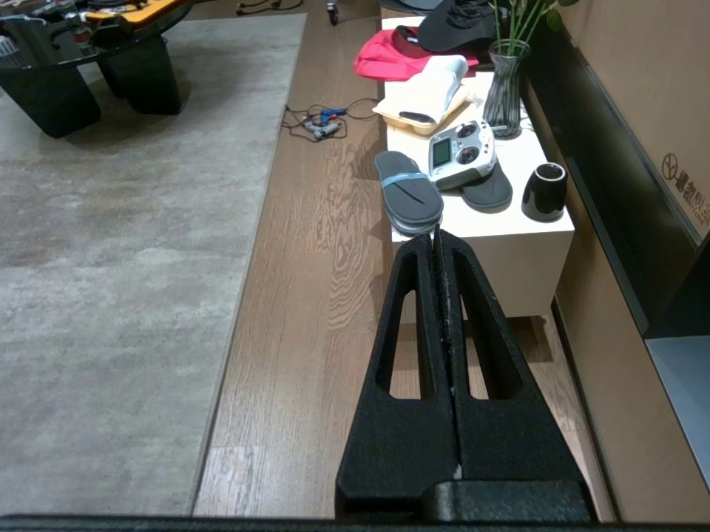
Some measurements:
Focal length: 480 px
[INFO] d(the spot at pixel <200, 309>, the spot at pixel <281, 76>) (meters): 1.35
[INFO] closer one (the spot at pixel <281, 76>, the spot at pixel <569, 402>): spot at pixel <569, 402>
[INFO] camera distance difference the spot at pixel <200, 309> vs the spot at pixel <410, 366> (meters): 0.19
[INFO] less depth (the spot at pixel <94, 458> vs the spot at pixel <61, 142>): spot at pixel <94, 458>
